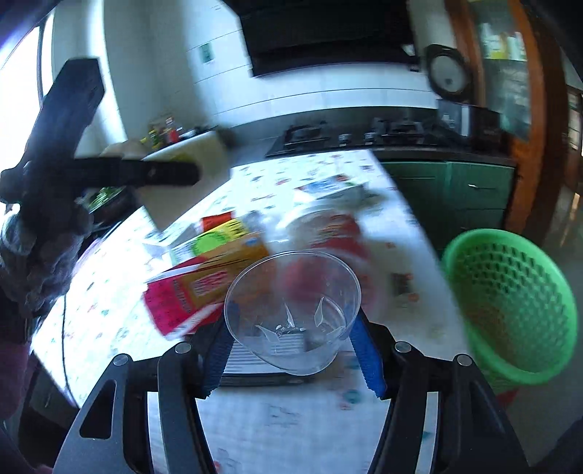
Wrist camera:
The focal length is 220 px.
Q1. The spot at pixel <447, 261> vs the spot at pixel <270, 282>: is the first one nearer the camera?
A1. No

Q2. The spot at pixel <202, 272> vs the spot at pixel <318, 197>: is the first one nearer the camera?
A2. Yes

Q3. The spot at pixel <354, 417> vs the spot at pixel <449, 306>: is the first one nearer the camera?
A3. Yes

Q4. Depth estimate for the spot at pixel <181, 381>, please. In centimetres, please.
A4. 5.4 centimeters

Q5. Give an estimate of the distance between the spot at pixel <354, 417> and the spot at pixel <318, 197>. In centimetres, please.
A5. 28.3 centimeters

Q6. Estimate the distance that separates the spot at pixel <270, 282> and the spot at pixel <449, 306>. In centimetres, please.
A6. 18.5 centimeters

